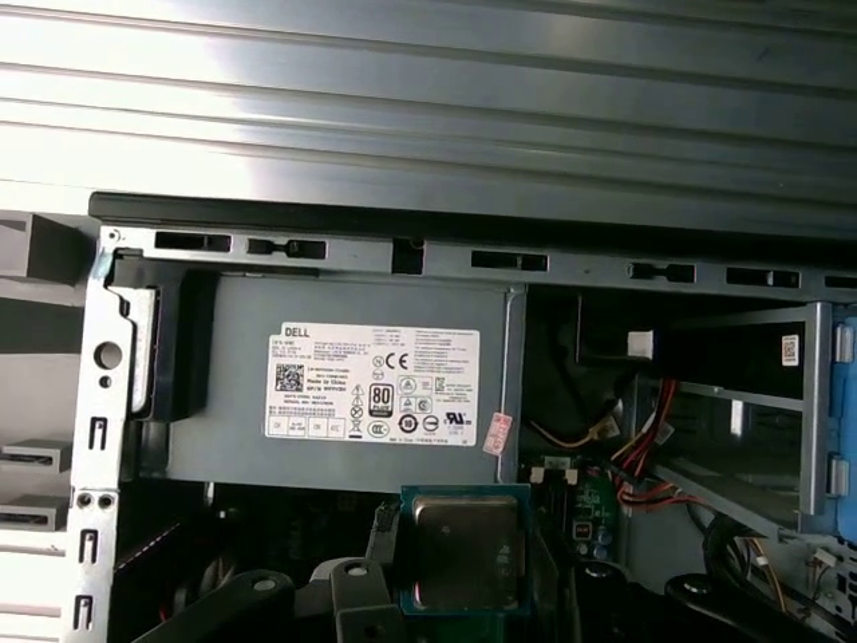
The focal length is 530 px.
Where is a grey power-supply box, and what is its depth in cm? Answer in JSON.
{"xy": [362, 385], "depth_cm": 19.5}
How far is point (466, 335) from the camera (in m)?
0.196
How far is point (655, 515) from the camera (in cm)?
34.7
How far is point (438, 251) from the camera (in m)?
0.186
